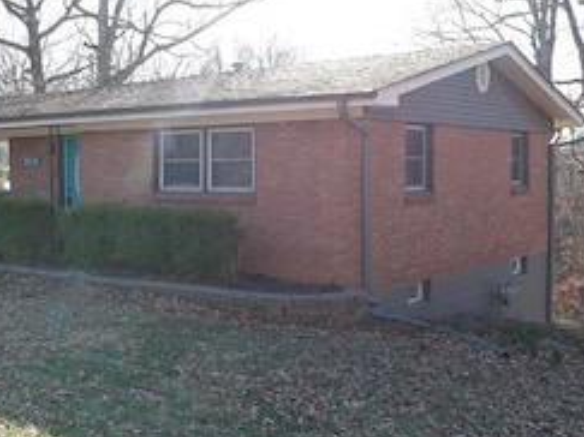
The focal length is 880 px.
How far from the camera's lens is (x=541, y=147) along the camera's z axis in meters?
17.9

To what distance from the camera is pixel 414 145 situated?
13.7 m

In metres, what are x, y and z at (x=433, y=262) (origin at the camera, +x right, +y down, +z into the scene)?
(2.06, 0.67, 13.89)

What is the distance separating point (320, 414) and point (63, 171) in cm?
882

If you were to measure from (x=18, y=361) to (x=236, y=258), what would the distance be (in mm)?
4410

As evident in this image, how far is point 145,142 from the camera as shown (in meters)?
13.8

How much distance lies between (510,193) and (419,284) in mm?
3804

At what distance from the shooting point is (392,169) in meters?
12.6

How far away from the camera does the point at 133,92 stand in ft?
51.9

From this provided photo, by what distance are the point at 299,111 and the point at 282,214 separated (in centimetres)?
150

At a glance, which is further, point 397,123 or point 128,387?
point 397,123

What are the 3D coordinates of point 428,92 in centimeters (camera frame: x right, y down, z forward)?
(194, -185, 1343)

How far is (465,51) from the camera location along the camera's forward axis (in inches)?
555

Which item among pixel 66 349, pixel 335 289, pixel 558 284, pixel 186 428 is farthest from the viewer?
pixel 558 284

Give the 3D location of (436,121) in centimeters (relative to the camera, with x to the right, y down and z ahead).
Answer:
(207, -146, 1368)

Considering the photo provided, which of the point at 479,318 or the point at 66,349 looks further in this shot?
the point at 479,318

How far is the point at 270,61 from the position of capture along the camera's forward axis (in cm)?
4235

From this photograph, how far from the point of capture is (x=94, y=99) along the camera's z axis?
1553 cm

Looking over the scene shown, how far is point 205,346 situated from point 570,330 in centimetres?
708

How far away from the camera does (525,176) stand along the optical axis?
1723 cm

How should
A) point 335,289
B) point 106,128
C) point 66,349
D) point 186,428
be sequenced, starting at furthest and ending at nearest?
1. point 106,128
2. point 335,289
3. point 66,349
4. point 186,428

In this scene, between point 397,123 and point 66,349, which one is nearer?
point 66,349

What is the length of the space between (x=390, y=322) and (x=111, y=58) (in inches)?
806
